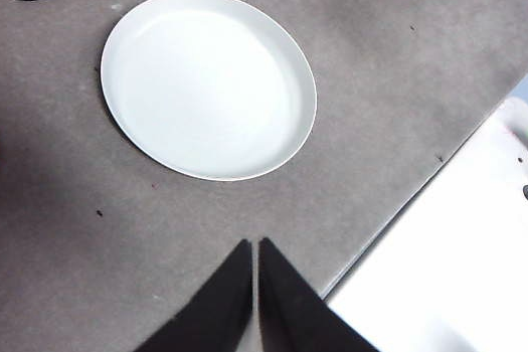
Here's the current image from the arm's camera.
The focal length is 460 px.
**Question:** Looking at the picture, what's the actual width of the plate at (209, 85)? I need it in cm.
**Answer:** 18.6 centimetres

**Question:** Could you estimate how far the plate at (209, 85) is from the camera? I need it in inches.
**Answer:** 15.7 inches

